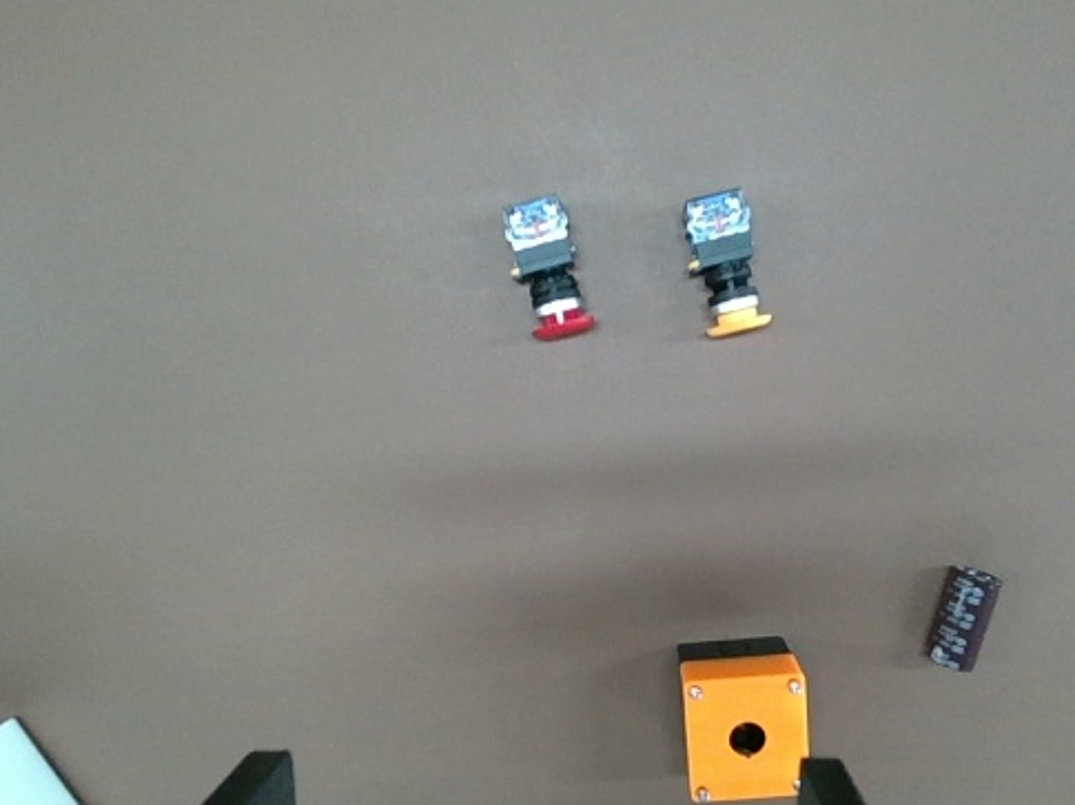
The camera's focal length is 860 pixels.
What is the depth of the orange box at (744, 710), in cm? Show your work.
Actual size ~ 9.3 cm
Endpoints: (740, 642), (751, 796)
Size in pixels = sqrt((751 - 740)**2 + (796 - 642)**2) = 154 px
Distance = focal length * actual size / size in pixels = 860 * 9.3 / 154 = 51.9 cm
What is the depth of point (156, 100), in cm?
50.9
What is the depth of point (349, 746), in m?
0.581
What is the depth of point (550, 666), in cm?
57.0
